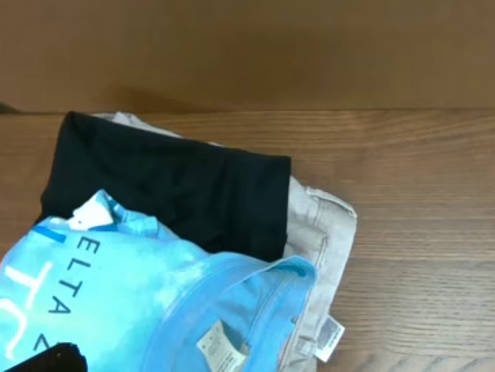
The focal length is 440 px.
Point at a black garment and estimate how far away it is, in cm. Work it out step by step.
Location: (210, 187)
Endpoints: (53, 164), (285, 211)
Apparent size = sqrt((285 - 53)^2 + (211 - 164)^2) = 237 px
Actual size: about 18.7 cm
Depth = focal length * actual size / apparent size = 440 * 18.7 / 237 = 34.7 cm
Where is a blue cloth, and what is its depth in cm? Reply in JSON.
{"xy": [114, 288], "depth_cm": 29.0}
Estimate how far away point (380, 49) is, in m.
0.368
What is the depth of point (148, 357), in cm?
29.0
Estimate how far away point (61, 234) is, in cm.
30.1
